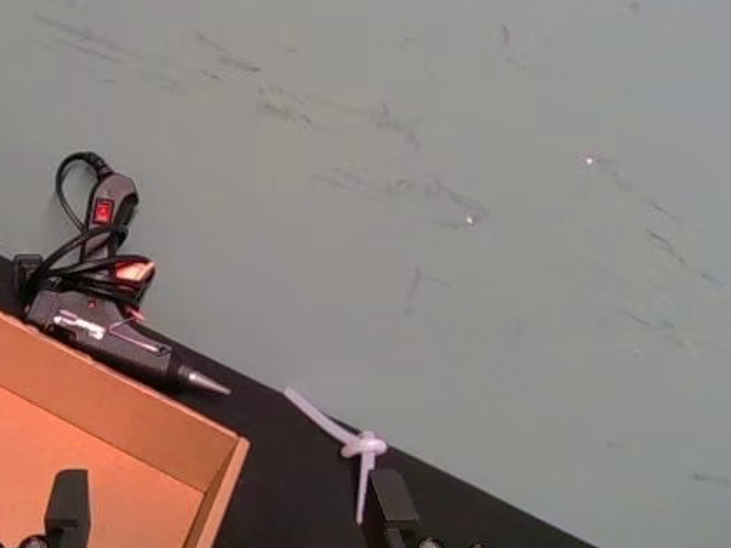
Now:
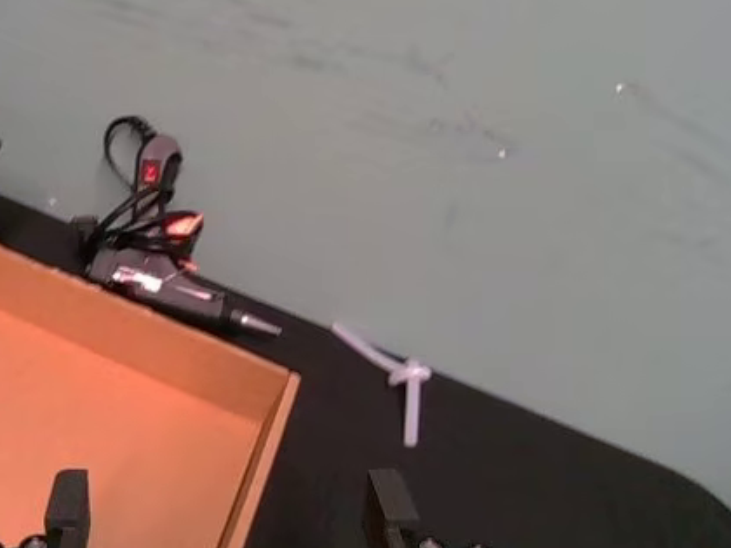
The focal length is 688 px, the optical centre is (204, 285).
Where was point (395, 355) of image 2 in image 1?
[350, 426]
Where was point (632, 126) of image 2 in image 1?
[601, 201]
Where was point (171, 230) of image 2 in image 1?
[120, 274]
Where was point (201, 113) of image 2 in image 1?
[161, 155]
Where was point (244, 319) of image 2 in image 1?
[192, 376]
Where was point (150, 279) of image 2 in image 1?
[94, 325]
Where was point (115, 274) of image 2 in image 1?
[56, 317]
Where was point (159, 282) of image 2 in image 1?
[103, 330]
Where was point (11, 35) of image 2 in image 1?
out of view
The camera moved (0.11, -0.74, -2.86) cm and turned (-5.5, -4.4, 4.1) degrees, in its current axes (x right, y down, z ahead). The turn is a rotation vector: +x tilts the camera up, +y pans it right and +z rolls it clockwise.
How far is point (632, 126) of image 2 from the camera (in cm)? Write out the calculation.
Same point in image 1: (601, 201)
Lens distortion: small
Corrected for the turn = (601, 201) rotated by (5.5, 4.4, -4.1) degrees = (673, 95)
Shift in x = 673 - 632 = 41 px
Pixels from centre = 673 - 204 = 469 px
Depth = (focal length * move right - pixels from centre * move ahead) / shift = (688 * 0.11 - 469 * (-2.86)) / 41 = (75.68 - (-1341.34)) / 41 = 1417.02 / 41 = 34.6 cm
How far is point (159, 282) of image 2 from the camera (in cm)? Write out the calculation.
Same point in image 1: (103, 330)
Lens distortion: small
Corrected for the turn = (103, 330) rotated by (5.5, 4.4, -4.1) degrees = (158, 269)
Shift in y = 269 - 282 = -13 px
Pixels from centre = 269 - 285 = -16 px
Depth = (focal length * move down - pixels from centre * move ahead) / shift = (688 * (-0.74) - (-16) * (-2.86)) / (-13) = (-509.12 - 45.76) / (-13) = -554.88 / (-13) = 42.7 cm
